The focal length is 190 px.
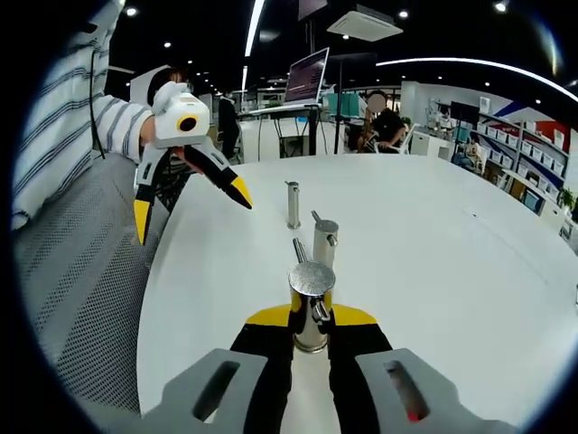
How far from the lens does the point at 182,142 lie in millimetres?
204

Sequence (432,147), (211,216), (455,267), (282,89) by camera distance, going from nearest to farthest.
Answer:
1. (455,267)
2. (211,216)
3. (432,147)
4. (282,89)

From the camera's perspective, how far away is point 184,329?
0.125 metres

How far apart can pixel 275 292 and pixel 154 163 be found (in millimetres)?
212

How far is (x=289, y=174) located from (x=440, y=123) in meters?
4.669

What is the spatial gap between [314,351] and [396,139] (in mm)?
2199

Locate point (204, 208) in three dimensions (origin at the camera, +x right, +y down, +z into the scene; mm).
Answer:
(-176, -22, 311)

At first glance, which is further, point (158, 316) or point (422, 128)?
point (422, 128)

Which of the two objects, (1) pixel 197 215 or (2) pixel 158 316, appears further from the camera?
(1) pixel 197 215

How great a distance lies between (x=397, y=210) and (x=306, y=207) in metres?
0.160

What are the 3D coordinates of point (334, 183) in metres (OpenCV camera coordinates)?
(0.068, -0.078, 0.399)

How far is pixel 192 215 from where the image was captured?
0.950 ft

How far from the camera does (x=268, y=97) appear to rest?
4.679 metres

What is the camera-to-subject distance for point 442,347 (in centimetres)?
10.3

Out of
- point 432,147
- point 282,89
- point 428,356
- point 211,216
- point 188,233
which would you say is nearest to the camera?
point 428,356

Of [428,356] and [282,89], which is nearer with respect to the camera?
[428,356]

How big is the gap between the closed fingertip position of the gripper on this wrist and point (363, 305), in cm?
6.2

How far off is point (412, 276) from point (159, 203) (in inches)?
16.59

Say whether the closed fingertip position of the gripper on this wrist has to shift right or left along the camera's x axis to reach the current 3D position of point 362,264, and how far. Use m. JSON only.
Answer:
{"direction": "right", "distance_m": 0.063}

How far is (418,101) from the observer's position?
4106 mm

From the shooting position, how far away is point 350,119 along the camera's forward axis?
1.620 meters

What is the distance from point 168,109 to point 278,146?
173.9cm

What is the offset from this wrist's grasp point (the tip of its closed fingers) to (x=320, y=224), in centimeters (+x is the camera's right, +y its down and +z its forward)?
(1.0, -5.8, 3.0)

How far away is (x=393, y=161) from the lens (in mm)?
605

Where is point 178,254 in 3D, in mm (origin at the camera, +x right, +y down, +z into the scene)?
(-162, 44, 208)

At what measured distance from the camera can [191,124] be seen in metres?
0.185

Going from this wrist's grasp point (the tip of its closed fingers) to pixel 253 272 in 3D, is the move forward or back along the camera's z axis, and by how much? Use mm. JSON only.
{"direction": "forward", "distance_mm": 66}
